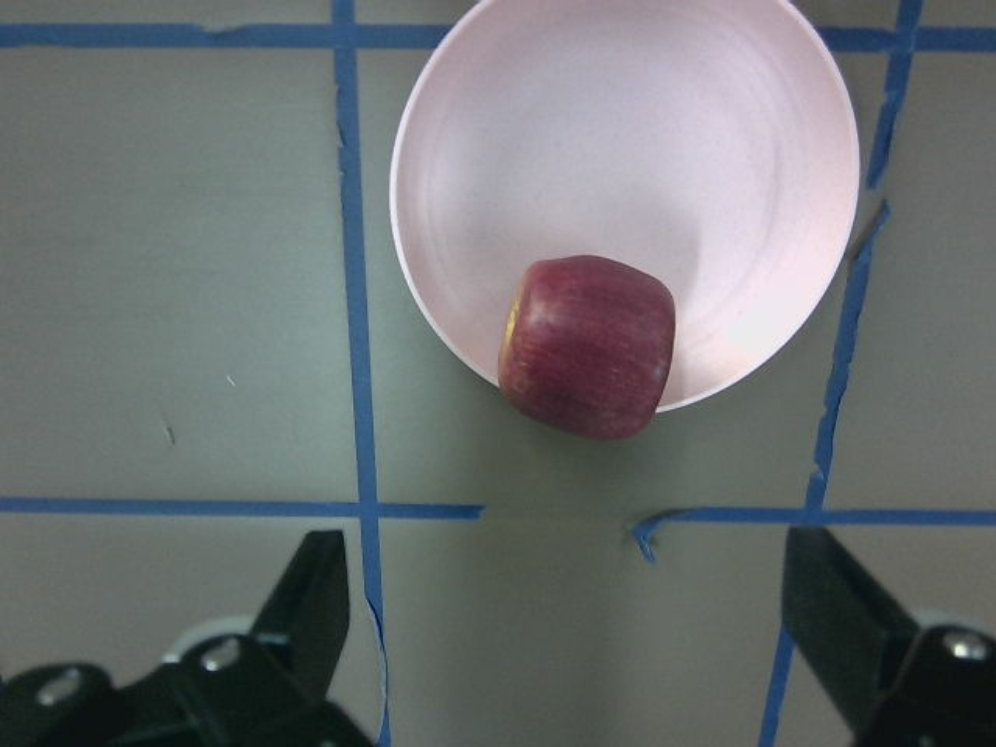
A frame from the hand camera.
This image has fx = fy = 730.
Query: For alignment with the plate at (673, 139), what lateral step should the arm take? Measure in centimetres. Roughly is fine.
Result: 6 centimetres right
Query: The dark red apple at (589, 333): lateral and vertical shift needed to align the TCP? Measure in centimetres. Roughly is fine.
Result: 2 centimetres right / 3 centimetres up
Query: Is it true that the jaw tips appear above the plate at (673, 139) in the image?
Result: no
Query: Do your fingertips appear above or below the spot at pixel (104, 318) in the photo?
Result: below
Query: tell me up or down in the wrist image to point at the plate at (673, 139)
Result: up
